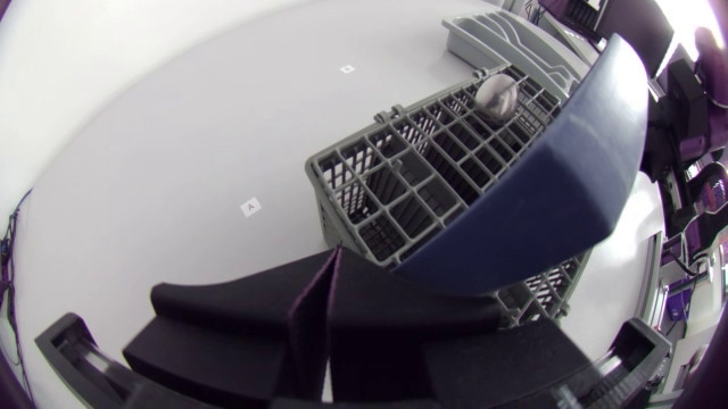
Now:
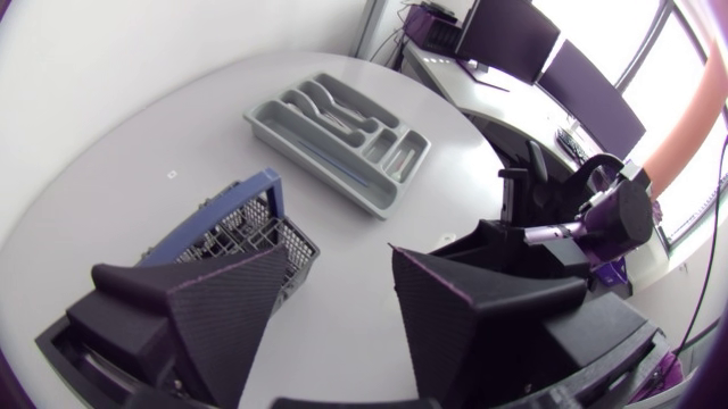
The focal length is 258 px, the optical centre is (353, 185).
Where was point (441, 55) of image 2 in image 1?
[576, 31]
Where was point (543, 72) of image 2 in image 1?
[658, 71]
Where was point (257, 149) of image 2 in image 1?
[457, 63]
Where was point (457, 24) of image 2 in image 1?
[593, 4]
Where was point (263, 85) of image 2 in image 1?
[435, 10]
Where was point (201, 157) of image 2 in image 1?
[388, 56]
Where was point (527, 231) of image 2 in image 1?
moved
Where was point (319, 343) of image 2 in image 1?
hidden
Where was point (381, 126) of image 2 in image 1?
[571, 75]
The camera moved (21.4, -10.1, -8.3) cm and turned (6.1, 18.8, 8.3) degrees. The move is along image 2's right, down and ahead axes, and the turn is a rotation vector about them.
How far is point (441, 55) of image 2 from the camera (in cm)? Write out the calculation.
Match in image 1: (576, 31)
Lens distortion: too large to triangulate
Depth by eye ≈ 120.7 cm
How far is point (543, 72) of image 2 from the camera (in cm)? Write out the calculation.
Match in image 1: (658, 71)
Lens distortion: too large to triangulate
Depth by eye ≈ 121.4 cm
